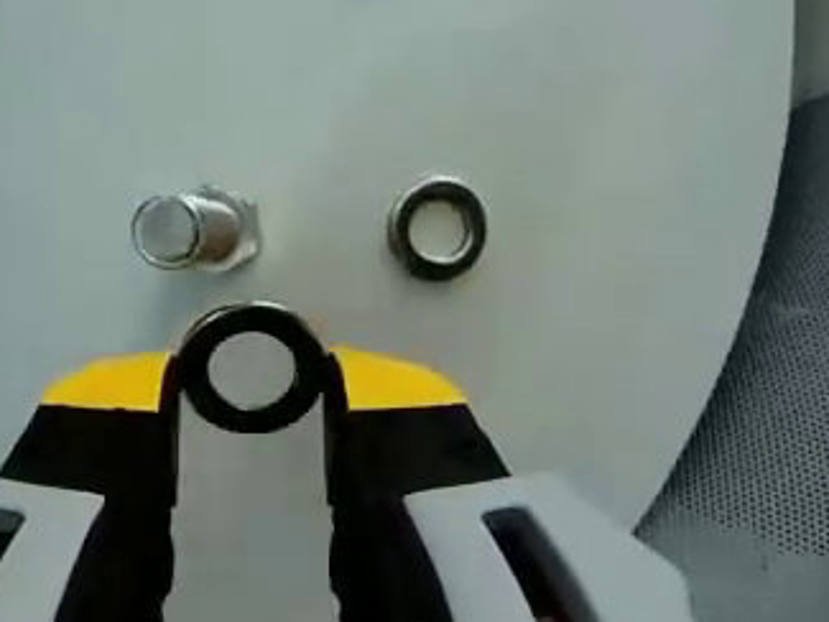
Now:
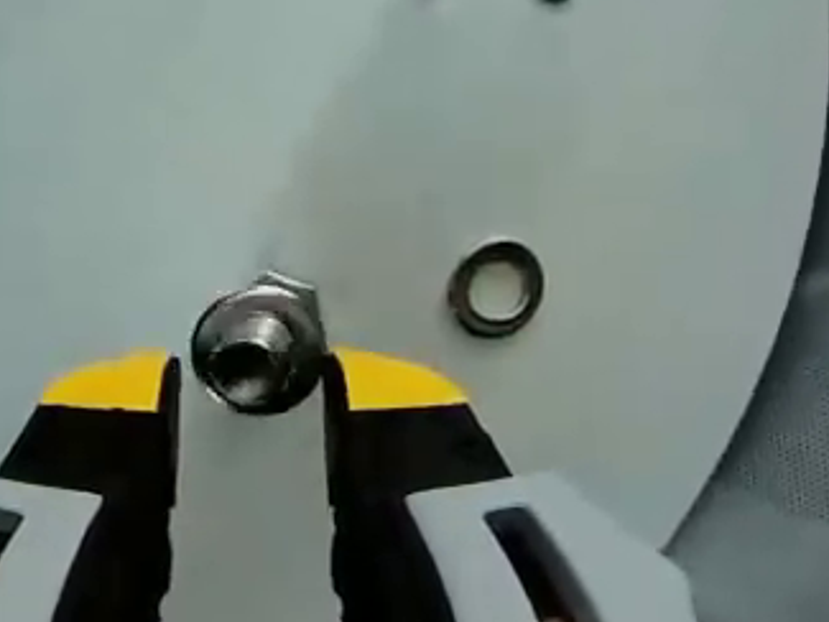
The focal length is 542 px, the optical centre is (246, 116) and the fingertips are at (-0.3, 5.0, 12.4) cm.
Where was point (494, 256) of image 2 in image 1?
[434, 195]
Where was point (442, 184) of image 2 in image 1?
[384, 141]
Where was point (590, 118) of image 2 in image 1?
[539, 80]
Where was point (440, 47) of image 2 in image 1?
[392, 6]
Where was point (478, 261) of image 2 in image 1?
[418, 199]
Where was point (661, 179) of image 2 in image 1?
[613, 148]
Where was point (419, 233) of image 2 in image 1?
[361, 185]
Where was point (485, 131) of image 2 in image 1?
[432, 81]
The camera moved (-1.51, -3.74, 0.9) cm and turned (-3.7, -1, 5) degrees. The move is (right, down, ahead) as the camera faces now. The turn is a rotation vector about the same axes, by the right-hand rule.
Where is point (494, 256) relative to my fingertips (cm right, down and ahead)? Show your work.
Match in image 1: (434, 195)
Lens distortion: too large to triangulate
Depth ≈ 17.5 cm
Right of the camera ≈ 8.9 cm
Down from the camera ≈ 5.0 cm
From the fingertips = (right, down, depth) - fingertips = (8.9, 5.0, 17.5) - (-0.3, 5.0, 12.4) = (9.2, 0.0, 5.1) cm
Between the fingers? no
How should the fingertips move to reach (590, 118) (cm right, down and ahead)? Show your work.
Match in image 1: (539, 80)
Lens distortion: too large to triangulate
Depth ≈ 17.5 cm
Right of the camera ≈ 13.0 cm
Down from the camera ≈ 0.1 cm
From the fingertips = (right, down, depth) - fingertips = (13.0, 0.1, 17.5) - (-0.3, 5.0, 12.4) = (13.3, -4.9, 5.1) cm
Between the fingers? no
